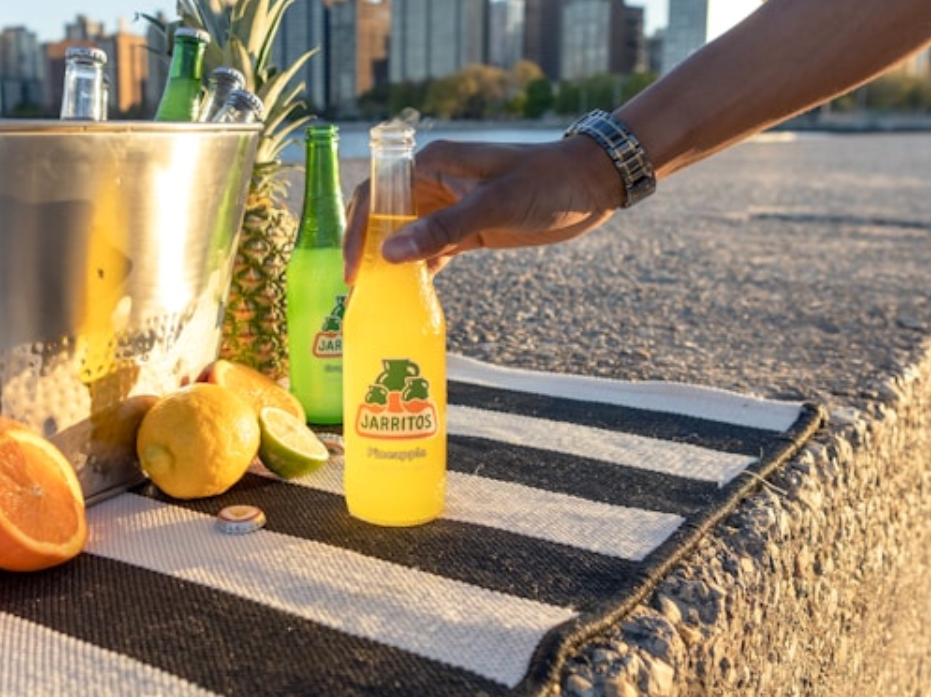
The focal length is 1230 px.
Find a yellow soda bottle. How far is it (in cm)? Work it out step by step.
Pixel: (392, 358)
Edge pixels: (388, 122), (396, 523)
Size in the image = √((396 - 388)² + (523 - 122)²) = 401 px
Real size ≈ 22.9 cm
Depth = focal length · real size / size in the image = 1230 · 22.9 / 401 = 70.2 cm
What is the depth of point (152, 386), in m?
0.774
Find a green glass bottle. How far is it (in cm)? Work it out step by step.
Pixel: (319, 281)
Edge pixels: (315, 420), (323, 124)
Size in the image = √((323 - 315)² + (420 - 124)²) = 296 px
Real size ≈ 22.0 cm
Depth = focal length · real size / size in the image = 1230 · 22.0 / 296 = 91.4 cm
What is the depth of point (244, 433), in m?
0.756
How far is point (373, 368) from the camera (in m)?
0.696
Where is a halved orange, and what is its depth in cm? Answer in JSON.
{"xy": [23, 503], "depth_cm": 66.3}
